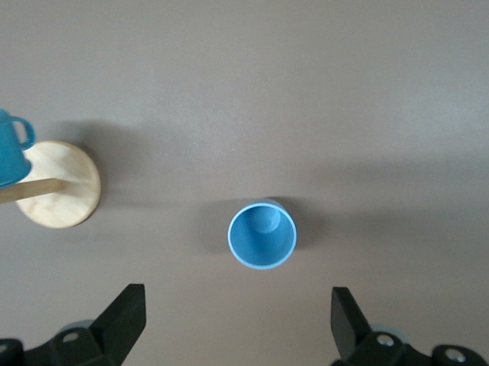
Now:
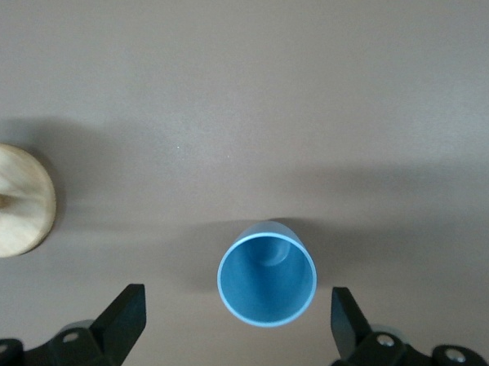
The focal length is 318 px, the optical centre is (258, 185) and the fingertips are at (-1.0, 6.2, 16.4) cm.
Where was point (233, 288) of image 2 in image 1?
[237, 243]
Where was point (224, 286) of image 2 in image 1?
[233, 241]
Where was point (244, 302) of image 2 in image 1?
[246, 253]
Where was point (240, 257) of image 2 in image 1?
[243, 224]
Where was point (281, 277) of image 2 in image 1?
[274, 240]
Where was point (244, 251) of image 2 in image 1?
[246, 220]
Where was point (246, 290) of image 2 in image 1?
[247, 246]
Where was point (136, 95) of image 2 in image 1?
[162, 103]
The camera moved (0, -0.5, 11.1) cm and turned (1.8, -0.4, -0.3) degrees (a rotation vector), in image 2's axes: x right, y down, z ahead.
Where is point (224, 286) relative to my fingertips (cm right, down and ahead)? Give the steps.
Same point in image 1: (233, 241)
Lens distortion: small
Without the rotation = (233, 241) rotated by (-1.8, 0.4, 0.3) degrees = (235, 251)
Parallax in y = 251 - 286 = -35 px
Pixels from centre = 251 - 185 = 66 px
Depth = (focal length × move down - pixels from centre × move ahead) / parallax = (318 × (-0.5) - 66 × 11.1) / (-35) = (-159 - 732.6) / (-35) = -891.6 / (-35) = 25.5 cm
Right of the camera = (x - centre x) × depth / focal length = (224 - 258) × 25.5 / 318 = -2.7 cm
Down from the camera = (y - centre y) × depth / focal length = (286 - 185) × 25.5 / 318 = 8.1 cm
Offset = (right, down, depth) - fingertips = (-2.7, 8.1, 25.5) - (-1.0, 6.2, 16.4) = (-1.7, 1.9, 9.1) cm
Between the fingers? no
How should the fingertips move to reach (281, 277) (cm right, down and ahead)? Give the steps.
Same point in image 1: (274, 240)
Lens distortion: small
Without the rotation = (274, 240) rotated by (-1.8, 0.4, 0.3) degrees = (276, 250)
Parallax in y = 250 - 277 = -27 px
Pixels from centre = 250 - 185 = 65 px
Depth = (focal length × move down - pixels from centre × move ahead) / parallax = (318 × (-0.5) - 65 × 11.1) / (-27) = (-159 - 721.5) / (-27) = -880.5 / (-27) = 32.6 cm
Right of the camera = (x - centre x) × depth / focal length = (281 - 258) × 32.6 / 318 = 2.4 cm
Down from the camera = (y - centre y) × depth / focal length = (277 - 185) × 32.6 / 318 = 9.4 cm
Offset = (right, down, depth) - fingertips = (2.4, 9.4, 32.6) - (-1.0, 6.2, 16.4) = (3.4, 3.2, 16.2) cm
Between the fingers? no
